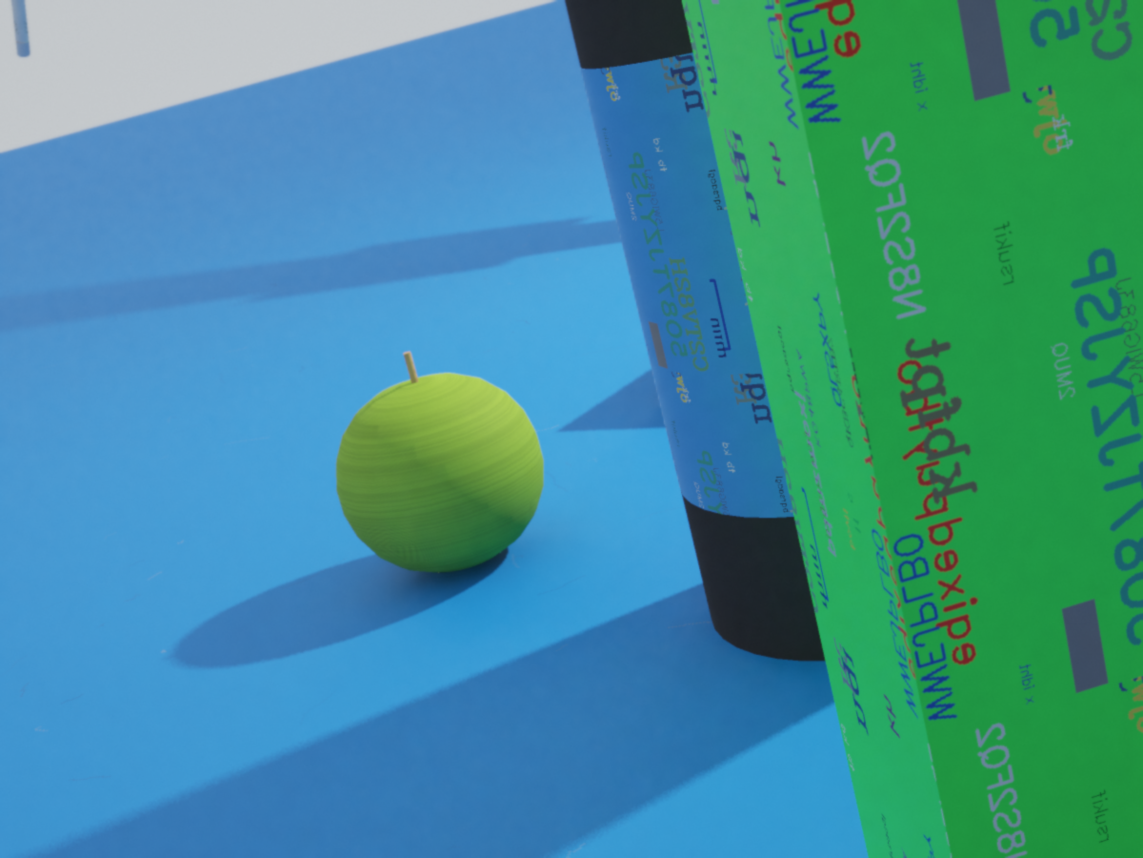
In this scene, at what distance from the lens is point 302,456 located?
2.409 ft

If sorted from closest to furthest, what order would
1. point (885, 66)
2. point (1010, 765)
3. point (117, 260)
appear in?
point (885, 66) → point (1010, 765) → point (117, 260)

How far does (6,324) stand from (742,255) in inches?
46.85

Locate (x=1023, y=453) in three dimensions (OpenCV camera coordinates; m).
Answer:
(0.064, 0.003, 0.233)

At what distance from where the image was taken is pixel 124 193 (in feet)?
7.572

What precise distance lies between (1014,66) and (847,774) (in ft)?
0.628

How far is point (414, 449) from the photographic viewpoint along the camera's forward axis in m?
0.515

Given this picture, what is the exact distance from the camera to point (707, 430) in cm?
41.5

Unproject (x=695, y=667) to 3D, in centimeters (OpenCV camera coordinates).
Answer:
(3.3, 6.3, 43.5)

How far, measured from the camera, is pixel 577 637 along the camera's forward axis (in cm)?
47.2

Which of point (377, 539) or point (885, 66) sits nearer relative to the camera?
point (885, 66)

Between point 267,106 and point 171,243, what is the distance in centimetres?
202.7

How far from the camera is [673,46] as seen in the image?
379 millimetres

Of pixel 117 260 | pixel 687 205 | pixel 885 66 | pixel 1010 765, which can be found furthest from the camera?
pixel 117 260

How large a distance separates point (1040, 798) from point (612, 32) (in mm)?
213

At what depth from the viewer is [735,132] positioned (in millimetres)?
252

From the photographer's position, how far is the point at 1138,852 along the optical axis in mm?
253

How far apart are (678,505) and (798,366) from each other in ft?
0.995

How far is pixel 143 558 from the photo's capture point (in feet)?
2.121

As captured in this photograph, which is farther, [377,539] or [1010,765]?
[377,539]

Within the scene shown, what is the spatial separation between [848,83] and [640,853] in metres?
0.195

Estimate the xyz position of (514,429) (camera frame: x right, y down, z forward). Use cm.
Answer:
(-1.8, 0.0, 52.9)
